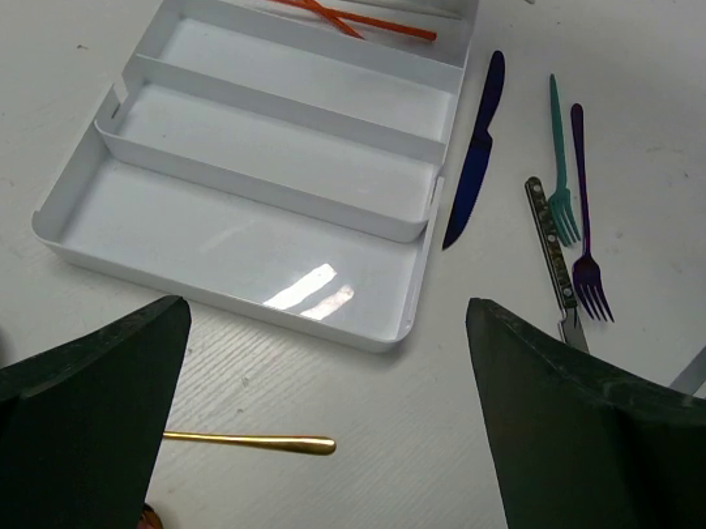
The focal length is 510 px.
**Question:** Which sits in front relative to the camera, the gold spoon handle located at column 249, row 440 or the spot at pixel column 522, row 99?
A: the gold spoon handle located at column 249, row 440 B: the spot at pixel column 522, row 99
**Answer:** A: the gold spoon handle located at column 249, row 440

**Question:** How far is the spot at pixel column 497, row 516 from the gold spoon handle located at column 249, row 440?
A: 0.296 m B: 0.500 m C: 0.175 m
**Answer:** C: 0.175 m

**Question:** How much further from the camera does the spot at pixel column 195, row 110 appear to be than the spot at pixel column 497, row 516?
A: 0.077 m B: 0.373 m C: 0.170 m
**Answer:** A: 0.077 m

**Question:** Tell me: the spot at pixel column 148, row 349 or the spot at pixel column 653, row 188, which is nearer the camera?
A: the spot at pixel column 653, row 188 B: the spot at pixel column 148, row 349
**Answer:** B: the spot at pixel column 148, row 349

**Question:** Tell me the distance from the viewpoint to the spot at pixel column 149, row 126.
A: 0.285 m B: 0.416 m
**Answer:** B: 0.416 m

